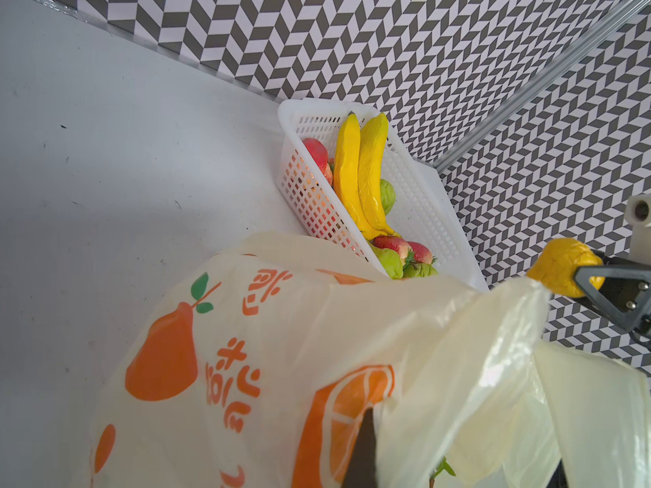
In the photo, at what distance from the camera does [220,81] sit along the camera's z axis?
471mm

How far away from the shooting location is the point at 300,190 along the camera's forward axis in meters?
0.381

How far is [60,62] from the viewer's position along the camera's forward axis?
352 mm

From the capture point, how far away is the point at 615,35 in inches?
22.10

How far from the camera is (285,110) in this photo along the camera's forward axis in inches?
13.61

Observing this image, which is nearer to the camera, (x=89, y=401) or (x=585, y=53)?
(x=89, y=401)

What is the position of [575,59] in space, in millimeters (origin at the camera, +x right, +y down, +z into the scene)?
(612, -430, 611)

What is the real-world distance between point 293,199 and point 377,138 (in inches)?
6.52

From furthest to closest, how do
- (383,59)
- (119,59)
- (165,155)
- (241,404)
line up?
(383,59) > (119,59) > (165,155) > (241,404)

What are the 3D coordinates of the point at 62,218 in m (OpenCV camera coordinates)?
(-0.220, -0.018, 0.281)

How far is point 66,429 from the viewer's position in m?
0.217

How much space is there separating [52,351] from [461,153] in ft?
3.081

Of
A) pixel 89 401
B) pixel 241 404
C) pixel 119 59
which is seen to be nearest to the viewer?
pixel 241 404

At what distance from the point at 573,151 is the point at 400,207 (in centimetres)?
51.2

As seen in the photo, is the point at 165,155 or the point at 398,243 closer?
the point at 165,155

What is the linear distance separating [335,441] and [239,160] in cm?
39.6

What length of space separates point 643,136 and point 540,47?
0.299 m

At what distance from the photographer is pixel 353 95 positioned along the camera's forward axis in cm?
59.2

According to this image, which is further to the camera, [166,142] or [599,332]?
[599,332]

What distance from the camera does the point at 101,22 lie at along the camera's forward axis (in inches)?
16.23

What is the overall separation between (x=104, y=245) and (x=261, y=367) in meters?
0.240

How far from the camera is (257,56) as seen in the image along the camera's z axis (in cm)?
48.8

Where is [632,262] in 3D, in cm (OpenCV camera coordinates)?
(36.7, 1.7, 26.9)
